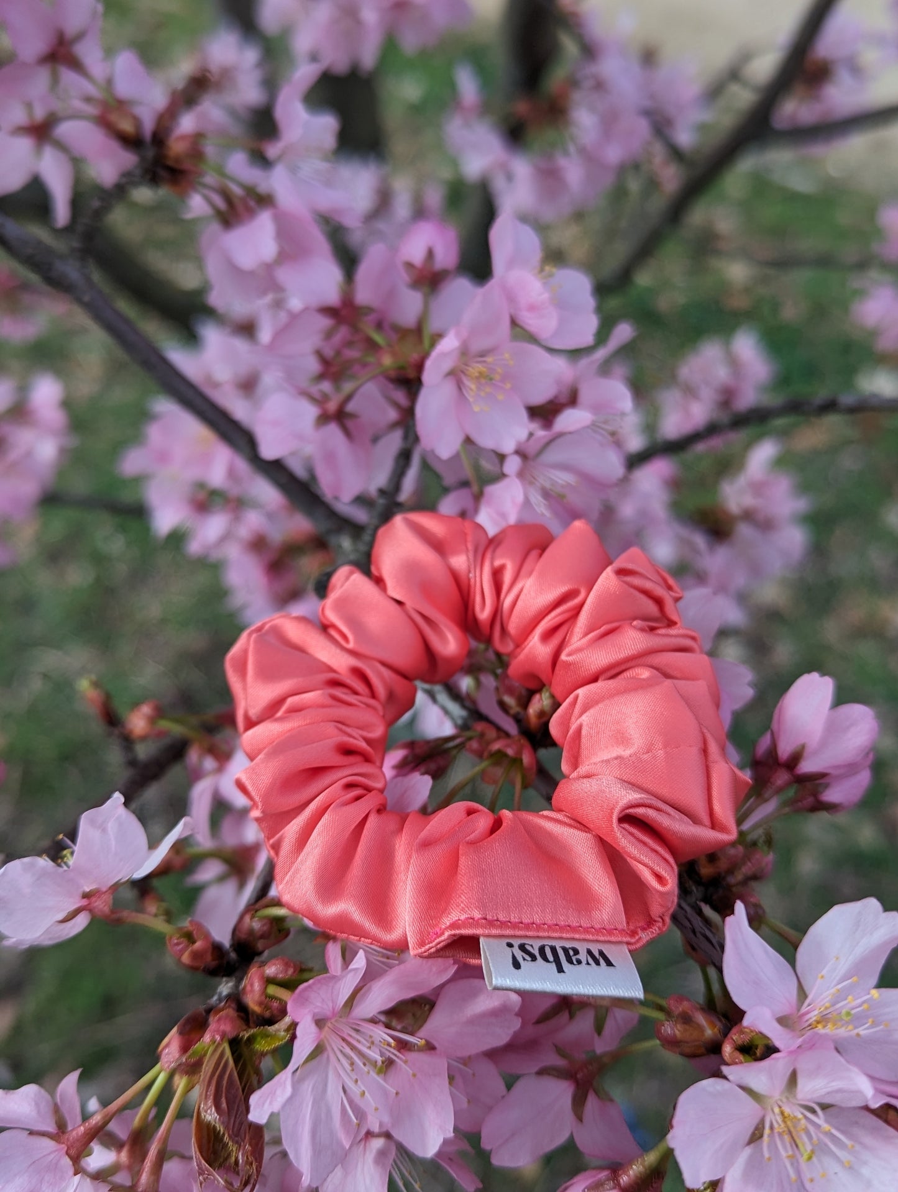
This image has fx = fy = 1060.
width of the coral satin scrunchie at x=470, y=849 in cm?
about 10.2 cm
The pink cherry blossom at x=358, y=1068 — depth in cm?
about 21.5 cm
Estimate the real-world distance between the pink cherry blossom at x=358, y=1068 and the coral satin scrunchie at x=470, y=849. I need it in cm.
about 5.2 cm
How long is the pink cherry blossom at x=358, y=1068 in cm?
about 4.8 cm
